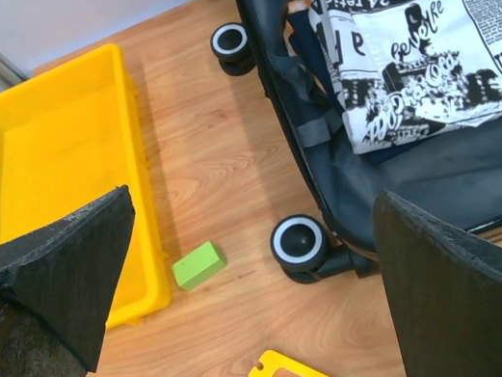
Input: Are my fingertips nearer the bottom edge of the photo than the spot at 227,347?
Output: no
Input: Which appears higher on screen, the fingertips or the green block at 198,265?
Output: the fingertips
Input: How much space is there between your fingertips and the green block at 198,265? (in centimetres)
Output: 29.7 centimeters
